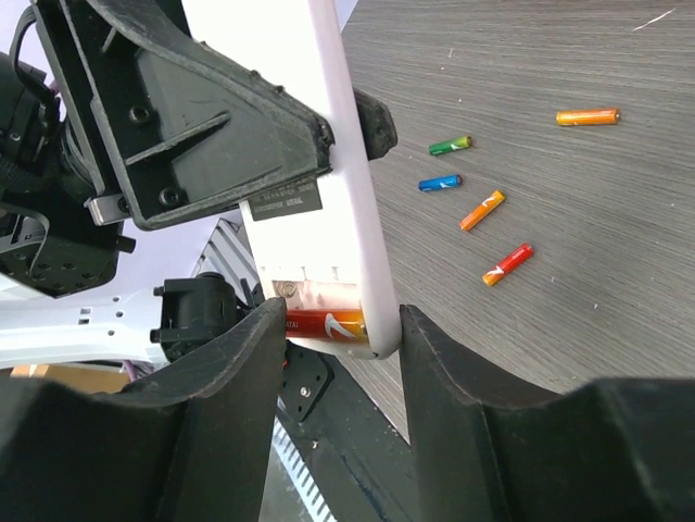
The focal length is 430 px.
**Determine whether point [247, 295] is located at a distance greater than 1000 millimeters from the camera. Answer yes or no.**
No

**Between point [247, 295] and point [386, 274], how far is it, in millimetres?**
About 441 millimeters

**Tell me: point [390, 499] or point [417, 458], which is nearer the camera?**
Point [417, 458]

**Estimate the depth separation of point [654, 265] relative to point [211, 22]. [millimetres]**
About 136 millimeters

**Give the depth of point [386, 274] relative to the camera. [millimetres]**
About 129 millimeters

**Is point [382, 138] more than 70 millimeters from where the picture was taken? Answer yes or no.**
Yes

